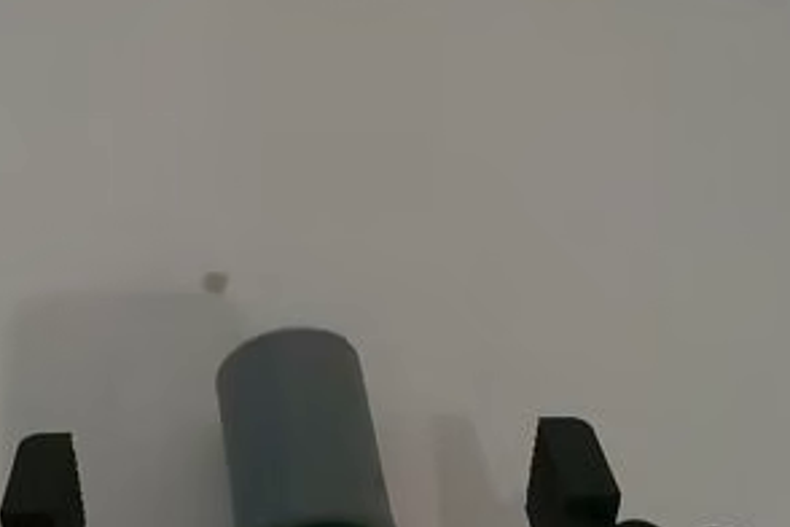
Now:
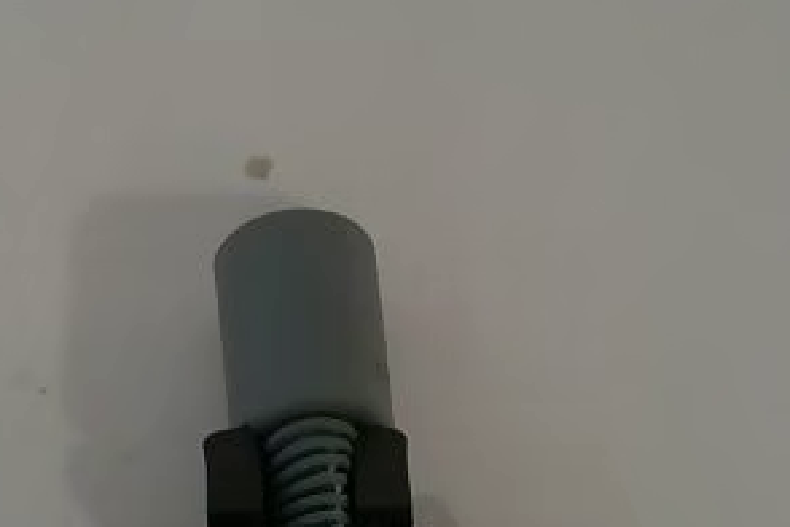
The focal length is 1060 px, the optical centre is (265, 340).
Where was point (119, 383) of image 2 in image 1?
[91, 487]
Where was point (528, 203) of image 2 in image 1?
[465, 331]
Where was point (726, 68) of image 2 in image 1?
[642, 216]
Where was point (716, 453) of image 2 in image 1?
out of view
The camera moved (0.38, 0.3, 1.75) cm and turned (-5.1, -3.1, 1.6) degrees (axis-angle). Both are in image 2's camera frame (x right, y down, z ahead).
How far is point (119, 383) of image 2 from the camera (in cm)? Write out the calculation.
Match in image 1: (91, 487)
Lens distortion: small
Corrected for the turn = (91, 487) rotated by (5.1, 3.1, -1.6) degrees = (153, 395)
Shift in x = 153 - 119 = 34 px
Pixels from centre = 153 - 265 = -112 px
Depth = (focal length × move right - pixels from centre × move ahead) / shift = (1060 × 0.38 - (-112) × 1.75) / 34 = (402.8 - (-196)) / 34 = 598.8 / 34 = 17.6 cm
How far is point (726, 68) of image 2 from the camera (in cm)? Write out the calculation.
Match in image 1: (642, 216)
Lens distortion: small
Corrected for the turn = (642, 216) rotated by (5.1, 3.1, -1.6) degrees = (709, 104)
Shift in y = 104 - 68 = 36 px
Pixels from centre = 104 - 340 = -236 px
Depth = (focal length × move down - pixels from centre × move ahead) / shift = (1060 × 0.3 - (-236) × 1.75) / 36 = (318 - (-413)) / 36 = 731 / 36 = 20.3 cm
